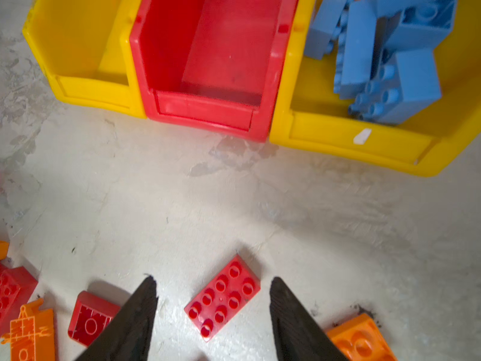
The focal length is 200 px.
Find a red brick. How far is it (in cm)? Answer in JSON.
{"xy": [222, 297], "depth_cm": 17.8}
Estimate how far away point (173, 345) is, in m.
0.20
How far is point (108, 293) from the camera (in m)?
0.22
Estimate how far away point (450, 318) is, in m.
0.16
